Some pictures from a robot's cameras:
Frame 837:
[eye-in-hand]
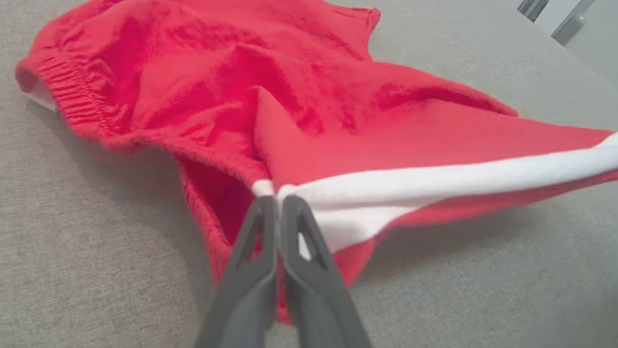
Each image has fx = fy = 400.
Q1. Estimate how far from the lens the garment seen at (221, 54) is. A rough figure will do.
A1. Looks like 22 cm.

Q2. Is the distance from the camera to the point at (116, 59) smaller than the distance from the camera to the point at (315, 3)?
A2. yes

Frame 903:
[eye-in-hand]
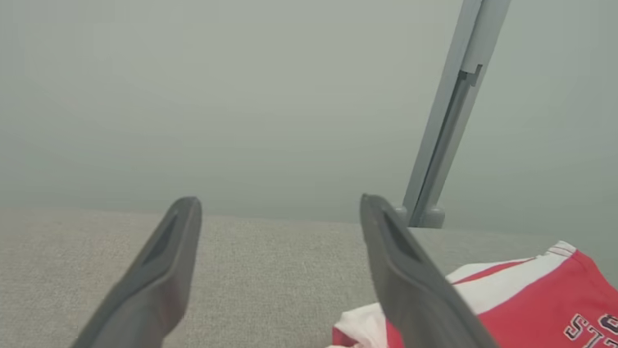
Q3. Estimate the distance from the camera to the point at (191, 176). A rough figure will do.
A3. 64 cm or so.

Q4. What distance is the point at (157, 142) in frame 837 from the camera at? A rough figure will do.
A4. Close to 17 cm.

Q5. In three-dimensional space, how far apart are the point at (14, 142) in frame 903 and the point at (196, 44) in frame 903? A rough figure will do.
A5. 31 cm or so.

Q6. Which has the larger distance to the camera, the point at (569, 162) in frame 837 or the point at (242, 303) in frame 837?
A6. The point at (569, 162) in frame 837 is the farther one.

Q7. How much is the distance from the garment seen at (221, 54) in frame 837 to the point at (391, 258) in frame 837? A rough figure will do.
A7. Approximately 15 cm.

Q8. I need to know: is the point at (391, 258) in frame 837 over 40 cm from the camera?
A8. no

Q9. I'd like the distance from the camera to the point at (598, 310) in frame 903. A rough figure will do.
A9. Somewhere near 30 cm.

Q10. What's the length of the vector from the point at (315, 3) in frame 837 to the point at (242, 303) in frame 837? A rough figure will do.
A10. About 32 cm apart.

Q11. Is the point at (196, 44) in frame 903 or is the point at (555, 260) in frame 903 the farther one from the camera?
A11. The point at (196, 44) in frame 903 is deeper.

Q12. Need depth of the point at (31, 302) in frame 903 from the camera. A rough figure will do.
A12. Looks like 25 cm.

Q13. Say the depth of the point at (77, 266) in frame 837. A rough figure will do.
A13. About 17 cm.

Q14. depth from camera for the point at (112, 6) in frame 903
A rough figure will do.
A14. I'd estimate 51 cm.

